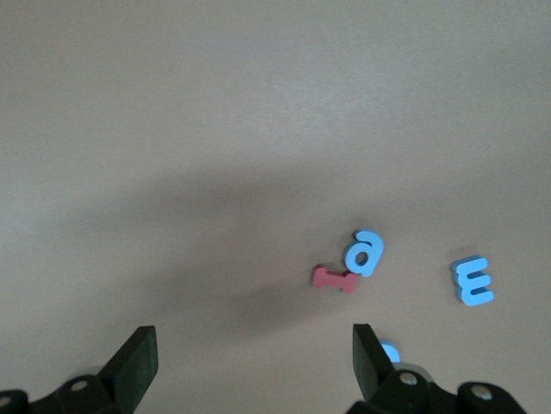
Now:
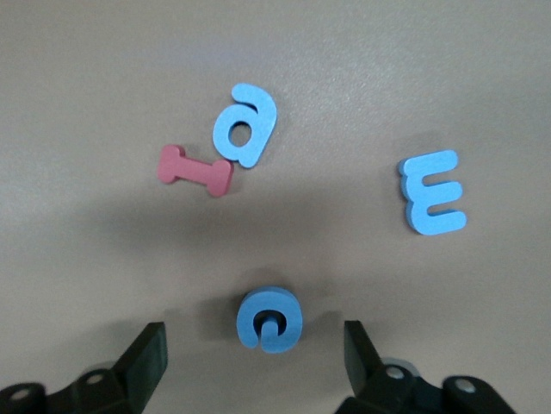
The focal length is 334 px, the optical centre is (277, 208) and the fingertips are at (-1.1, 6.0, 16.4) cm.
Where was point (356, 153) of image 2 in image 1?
[428, 261]
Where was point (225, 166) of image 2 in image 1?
[353, 277]
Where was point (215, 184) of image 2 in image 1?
[347, 287]
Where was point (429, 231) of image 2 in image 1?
[471, 303]
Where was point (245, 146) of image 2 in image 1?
[365, 265]
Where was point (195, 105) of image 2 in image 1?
[330, 241]
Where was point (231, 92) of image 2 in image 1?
[355, 236]
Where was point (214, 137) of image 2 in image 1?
[346, 261]
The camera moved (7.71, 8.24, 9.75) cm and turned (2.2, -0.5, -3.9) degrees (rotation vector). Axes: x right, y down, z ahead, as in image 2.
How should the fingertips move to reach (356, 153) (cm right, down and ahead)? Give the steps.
Match in image 1: (428, 261)
Lens distortion: small
Corrected for the turn = (428, 261) rotated by (-2.2, 0.5, 3.9) degrees = (428, 285)
Parallax in y = 285 - 153 = 132 px
Pixels from centre = 285 - 208 = 77 px
Depth = (focal length * move down - pixels from centre * move ahead) / parallax = (334 * 8.24 - 77 * 9.75) / 132 = (2752.16 - 750.75) / 132 = 2001.41 / 132 = 15.2 cm
Right of the camera = (x - centre x) * depth / focal length = (356 - 277) * 15.2 / 334 = 3.6 cm
Down from the camera = (y - centre y) * depth / focal length = (153 - 208) * 15.2 / 334 = -2.5 cm
Offset = (right, down, depth) - fingertips = (3.6, -2.5, 15.2) - (-1.1, 6.0, 16.4) = (4.7, -8.5, -1.2) cm
Would closing now pinch that exact spot? no
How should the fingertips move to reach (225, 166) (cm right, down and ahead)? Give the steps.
Match in image 1: (353, 277)
Lens distortion: small
Corrected for the turn = (353, 277) rotated by (-2.2, 0.5, 3.9) degrees = (351, 296)
Parallax in y = 296 - 166 = 130 px
Pixels from centre = 296 - 208 = 88 px
Depth = (focal length * move down - pixels from centre * move ahead) / parallax = (334 * 8.24 - 88 * 9.75) / 130 = (2752.16 - 858) / 130 = 1894.16 / 130 = 14.6 cm
Right of the camera = (x - centre x) * depth / focal length = (225 - 277) * 14.6 / 334 = -2.3 cm
Down from the camera = (y - centre y) * depth / focal length = (166 - 208) * 14.6 / 334 = -1.8 cm
Offset = (right, down, depth) - fingertips = (-2.3, -1.8, 14.6) - (-1.1, 6.0, 16.4) = (-1.2, -7.8, -1.8) cm
Would closing now pinch that exact spot? no
